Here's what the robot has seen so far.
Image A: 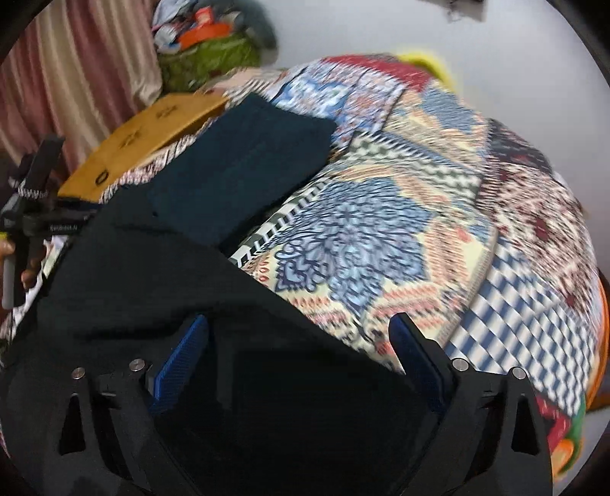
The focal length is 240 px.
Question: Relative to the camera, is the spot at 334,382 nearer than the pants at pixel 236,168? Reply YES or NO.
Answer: YES

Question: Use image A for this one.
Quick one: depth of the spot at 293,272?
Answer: 16.2 cm or so.

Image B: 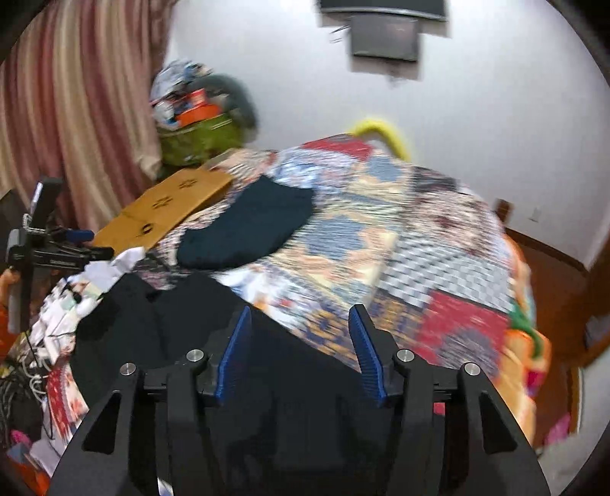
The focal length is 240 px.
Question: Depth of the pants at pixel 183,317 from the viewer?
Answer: Maybe 25.9 cm.

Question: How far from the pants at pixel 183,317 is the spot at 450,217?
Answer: Approximately 54.4 cm.

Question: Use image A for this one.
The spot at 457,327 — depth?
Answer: Looks like 15.6 cm.

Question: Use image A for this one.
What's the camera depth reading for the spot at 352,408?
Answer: I'd say 12.0 cm.

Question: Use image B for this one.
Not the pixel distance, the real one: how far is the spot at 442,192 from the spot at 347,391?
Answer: Around 53.5 cm.

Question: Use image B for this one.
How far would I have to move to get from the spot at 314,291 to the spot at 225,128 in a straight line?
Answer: Just about 150.7 cm.

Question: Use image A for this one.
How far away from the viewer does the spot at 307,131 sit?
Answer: Estimated at 31.7 cm.

